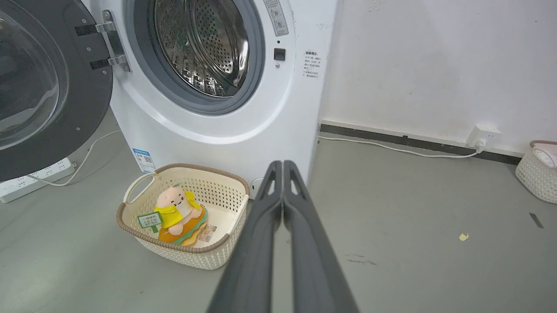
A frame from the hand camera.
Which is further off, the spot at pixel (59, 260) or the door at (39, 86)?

spot at pixel (59, 260)

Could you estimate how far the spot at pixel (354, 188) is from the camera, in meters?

0.801

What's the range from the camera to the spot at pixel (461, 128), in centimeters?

89.2

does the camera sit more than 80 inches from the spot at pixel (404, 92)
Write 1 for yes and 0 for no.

0

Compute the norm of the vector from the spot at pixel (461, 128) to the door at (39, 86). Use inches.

53.9

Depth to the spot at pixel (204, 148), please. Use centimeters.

61.4

